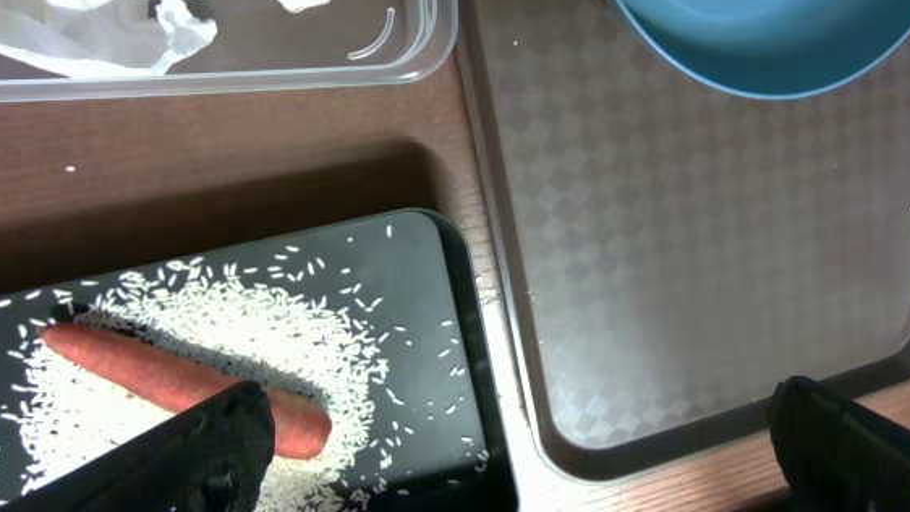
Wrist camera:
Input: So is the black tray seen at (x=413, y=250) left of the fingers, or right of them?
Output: left
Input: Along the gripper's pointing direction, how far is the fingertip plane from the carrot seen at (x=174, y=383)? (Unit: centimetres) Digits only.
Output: 11.4
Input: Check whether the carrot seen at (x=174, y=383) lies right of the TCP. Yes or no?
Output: No
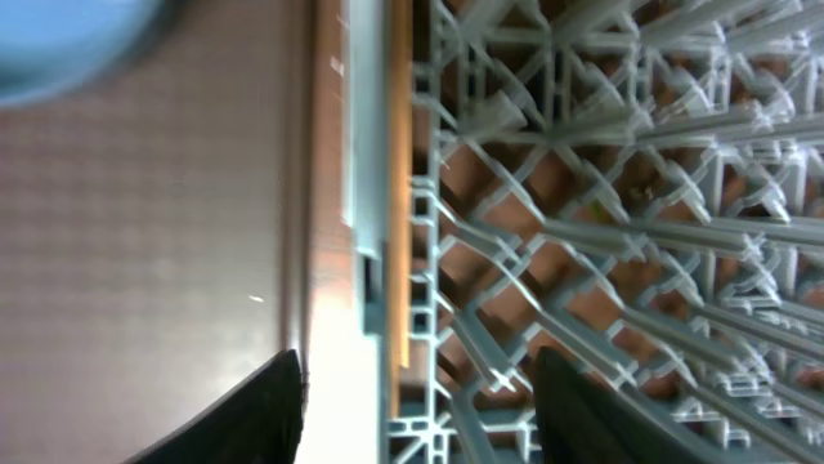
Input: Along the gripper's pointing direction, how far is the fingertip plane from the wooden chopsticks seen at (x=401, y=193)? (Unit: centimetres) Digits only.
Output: 13.7
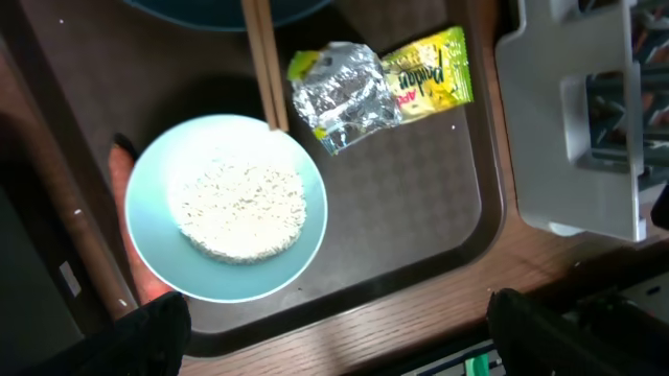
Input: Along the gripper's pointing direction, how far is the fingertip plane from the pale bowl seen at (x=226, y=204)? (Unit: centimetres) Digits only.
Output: 13.8
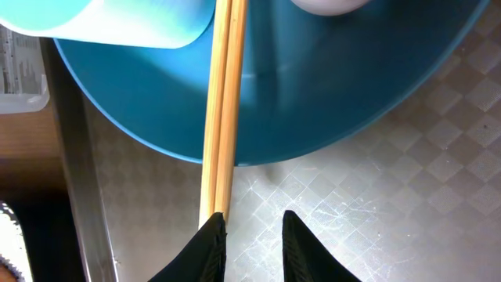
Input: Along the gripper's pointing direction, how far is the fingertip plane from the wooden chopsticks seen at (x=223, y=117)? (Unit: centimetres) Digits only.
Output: 3.0
